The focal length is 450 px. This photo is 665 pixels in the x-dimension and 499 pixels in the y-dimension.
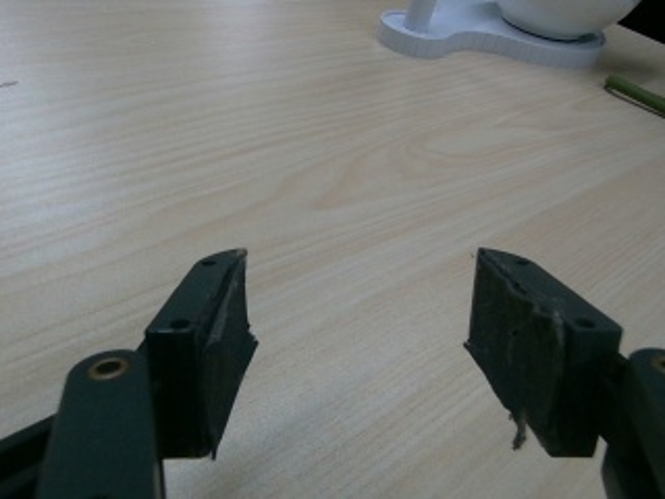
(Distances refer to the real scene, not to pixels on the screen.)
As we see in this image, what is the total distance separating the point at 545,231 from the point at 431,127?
0.314ft

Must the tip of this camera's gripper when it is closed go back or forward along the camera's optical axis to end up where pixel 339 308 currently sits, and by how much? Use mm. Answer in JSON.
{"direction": "forward", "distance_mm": 54}

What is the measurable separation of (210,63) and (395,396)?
0.237 metres

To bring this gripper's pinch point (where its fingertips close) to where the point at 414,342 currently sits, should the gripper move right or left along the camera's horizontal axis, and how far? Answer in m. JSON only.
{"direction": "right", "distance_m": 0.022}

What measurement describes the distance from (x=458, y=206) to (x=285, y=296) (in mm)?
107

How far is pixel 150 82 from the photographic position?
25.5 cm

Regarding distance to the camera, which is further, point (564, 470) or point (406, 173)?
point (406, 173)

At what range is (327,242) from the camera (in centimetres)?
19.1

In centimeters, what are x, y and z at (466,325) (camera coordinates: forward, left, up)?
(17.3, -5.1, -2.9)

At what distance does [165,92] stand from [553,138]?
24.4 centimetres

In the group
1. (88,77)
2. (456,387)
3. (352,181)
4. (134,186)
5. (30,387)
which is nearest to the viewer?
(30,387)

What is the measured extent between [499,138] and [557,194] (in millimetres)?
55

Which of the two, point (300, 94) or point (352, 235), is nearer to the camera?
point (352, 235)

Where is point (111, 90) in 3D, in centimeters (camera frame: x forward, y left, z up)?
(24.2, 12.0, 8.7)

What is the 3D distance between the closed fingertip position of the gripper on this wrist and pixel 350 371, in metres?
0.049

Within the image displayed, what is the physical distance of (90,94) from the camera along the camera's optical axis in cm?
23.5

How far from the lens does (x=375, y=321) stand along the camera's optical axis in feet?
0.546

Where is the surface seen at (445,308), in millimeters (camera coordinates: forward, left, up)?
(177, -44, -23)

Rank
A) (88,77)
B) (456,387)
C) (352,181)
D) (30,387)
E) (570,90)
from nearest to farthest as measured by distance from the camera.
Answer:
(30,387), (456,387), (352,181), (88,77), (570,90)

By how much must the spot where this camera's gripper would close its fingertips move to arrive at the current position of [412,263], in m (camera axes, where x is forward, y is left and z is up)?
(0.078, -0.026, 0.002)

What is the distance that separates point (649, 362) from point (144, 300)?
141 millimetres

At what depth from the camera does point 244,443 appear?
12.7 cm

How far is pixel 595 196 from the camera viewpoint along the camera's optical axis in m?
0.256

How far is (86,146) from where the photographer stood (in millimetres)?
205

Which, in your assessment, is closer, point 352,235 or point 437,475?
point 437,475

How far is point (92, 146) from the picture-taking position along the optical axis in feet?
0.675

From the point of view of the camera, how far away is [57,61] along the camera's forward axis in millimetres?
253
